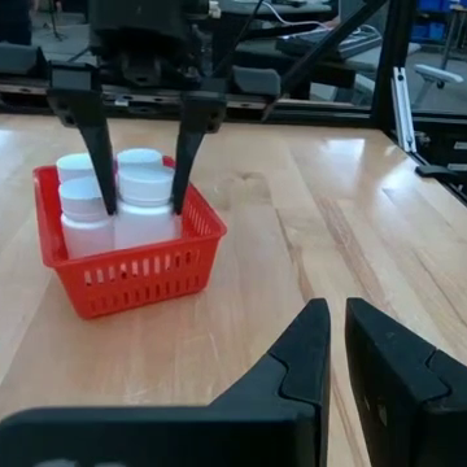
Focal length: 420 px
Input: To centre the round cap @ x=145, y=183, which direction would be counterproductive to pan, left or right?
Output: right
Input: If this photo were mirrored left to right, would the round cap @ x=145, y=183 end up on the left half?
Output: no
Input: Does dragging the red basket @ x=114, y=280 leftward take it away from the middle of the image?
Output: yes
